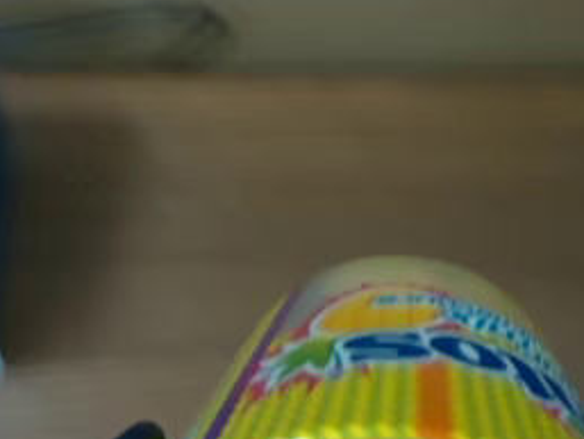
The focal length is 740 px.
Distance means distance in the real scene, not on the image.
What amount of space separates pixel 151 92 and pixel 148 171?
0.143ft

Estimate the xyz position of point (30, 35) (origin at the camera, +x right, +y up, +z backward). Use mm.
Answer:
(-121, 86, -360)

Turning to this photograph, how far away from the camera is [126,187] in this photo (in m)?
0.34

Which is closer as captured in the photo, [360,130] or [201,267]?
[201,267]

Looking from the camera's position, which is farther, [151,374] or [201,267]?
[201,267]

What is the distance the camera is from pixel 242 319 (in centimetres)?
31.6

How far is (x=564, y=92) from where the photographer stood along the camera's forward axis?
382mm

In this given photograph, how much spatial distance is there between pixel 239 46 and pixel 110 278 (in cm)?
13.3

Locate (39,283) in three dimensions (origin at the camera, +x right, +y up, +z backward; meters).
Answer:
(-0.101, -0.026, -0.318)

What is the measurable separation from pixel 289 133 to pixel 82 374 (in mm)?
141

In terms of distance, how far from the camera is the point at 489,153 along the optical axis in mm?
361

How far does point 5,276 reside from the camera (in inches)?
12.52

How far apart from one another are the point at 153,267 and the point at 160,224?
20mm

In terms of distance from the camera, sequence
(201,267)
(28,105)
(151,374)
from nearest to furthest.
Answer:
1. (151,374)
2. (201,267)
3. (28,105)

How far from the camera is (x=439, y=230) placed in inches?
13.40

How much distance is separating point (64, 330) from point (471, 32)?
24.0cm

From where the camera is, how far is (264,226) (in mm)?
335

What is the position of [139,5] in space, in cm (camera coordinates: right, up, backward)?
(-6.9, 9.9, -34.8)

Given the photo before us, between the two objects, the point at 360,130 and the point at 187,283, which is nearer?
the point at 187,283

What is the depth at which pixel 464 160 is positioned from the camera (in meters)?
0.36

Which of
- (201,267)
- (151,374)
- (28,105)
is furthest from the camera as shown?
(28,105)

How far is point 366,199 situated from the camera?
345 millimetres

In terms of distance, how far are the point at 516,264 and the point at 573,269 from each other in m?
0.03
